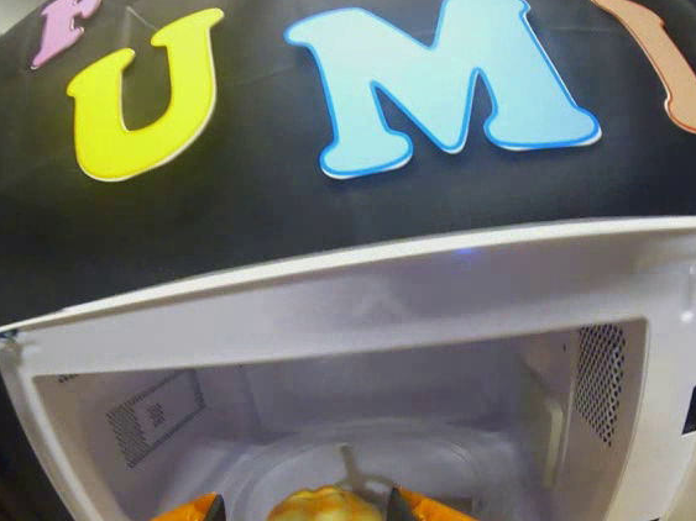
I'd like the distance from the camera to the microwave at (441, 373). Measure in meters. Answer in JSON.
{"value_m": 0.350}
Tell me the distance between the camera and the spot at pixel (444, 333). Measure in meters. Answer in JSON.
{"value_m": 0.103}
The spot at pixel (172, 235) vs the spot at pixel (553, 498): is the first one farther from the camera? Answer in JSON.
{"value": true}
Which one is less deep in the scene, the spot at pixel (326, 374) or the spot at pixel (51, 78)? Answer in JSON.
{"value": "spot at pixel (326, 374)"}
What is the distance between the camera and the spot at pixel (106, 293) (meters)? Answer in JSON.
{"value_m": 0.515}
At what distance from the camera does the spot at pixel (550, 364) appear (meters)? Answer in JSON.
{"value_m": 0.203}
